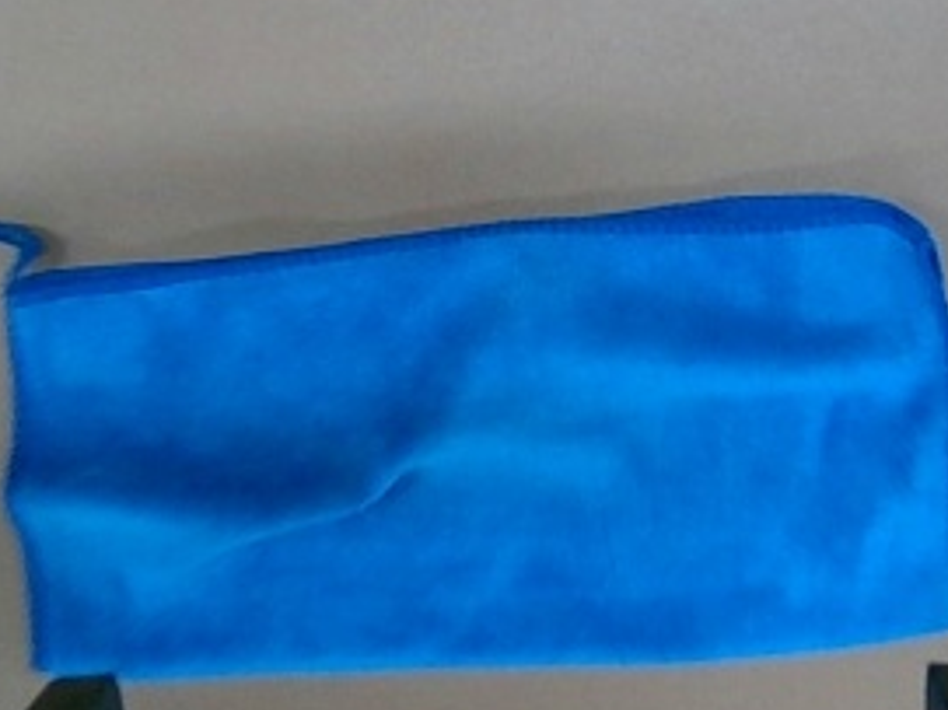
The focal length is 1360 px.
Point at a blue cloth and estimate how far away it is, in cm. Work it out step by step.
Position in the image: (666, 431)
Edge pixels: (462, 227), (476, 661)
Size in the image = √((476 - 462)² + (661 - 227)²) = 434 px
Physical size ≈ 13.7 cm
Distance from the camera = focal length · physical size / size in the image = 1360 · 13.7 / 434 = 42.9 cm
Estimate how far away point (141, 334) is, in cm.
40.5
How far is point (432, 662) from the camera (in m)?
0.42
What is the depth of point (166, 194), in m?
0.41
